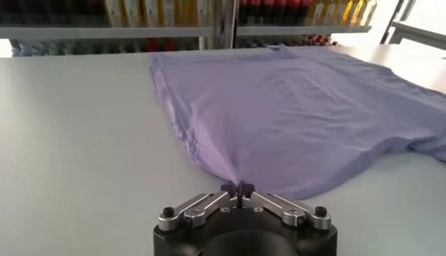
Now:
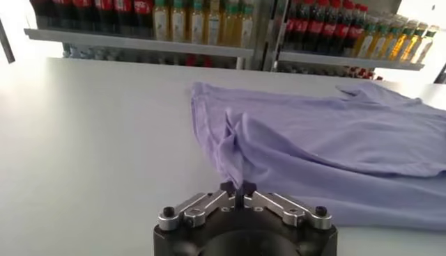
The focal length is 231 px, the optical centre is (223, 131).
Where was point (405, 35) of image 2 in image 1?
[352, 0]
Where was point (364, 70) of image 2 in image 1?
[321, 37]
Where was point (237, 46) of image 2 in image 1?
[196, 25]
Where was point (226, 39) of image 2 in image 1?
[183, 19]
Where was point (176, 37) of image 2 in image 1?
[132, 22]
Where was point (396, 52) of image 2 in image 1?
[346, 17]
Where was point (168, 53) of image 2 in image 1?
[128, 40]
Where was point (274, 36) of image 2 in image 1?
[230, 11]
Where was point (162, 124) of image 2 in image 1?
[125, 109]
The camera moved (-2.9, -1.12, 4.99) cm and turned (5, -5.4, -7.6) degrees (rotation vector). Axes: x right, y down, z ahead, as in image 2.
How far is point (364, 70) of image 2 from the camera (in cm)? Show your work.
Same point in image 1: (321, 37)
Lens distortion: small
With the camera's turn undone = (321, 37) rotated by (-5, 5.4, 7.6) degrees = (355, 71)
Parallax in x = 355 - 364 = -9 px, too small to triangulate
Depth ~ 137.7 cm
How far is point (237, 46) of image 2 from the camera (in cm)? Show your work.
Same point in image 1: (196, 25)
Lens distortion: small
With the camera's turn undone = (196, 25) rotated by (-5, 5.4, 7.6) degrees = (231, 48)
Parallax in x = 231 - 237 = -6 px, too small to triangulate
Depth ~ 102.2 cm
